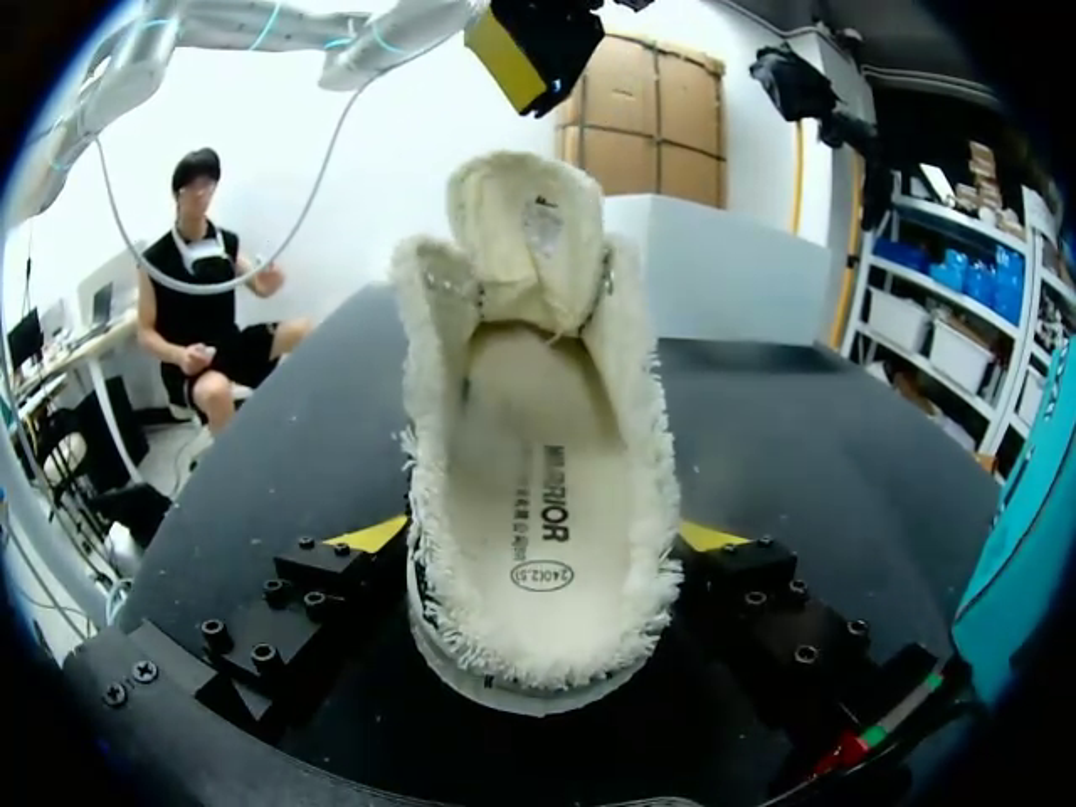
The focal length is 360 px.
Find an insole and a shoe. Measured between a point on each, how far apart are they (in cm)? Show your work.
Insole: pixel (540, 508), depth ≈ 11.4 cm
Shoe: pixel (543, 575), depth ≈ 9.4 cm
Offset in the image plane ≈ 1.5 cm
Depth offset = 11.4 - 9.4 = 2.0 cm
Distance = sqrt(offset in the image plane^2 + depth offset^2) = sqrt(1.5^2 + 2.0^2) = 2.5 cm
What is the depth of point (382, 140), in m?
1.092
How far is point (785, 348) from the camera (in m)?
0.359
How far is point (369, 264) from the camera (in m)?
1.355
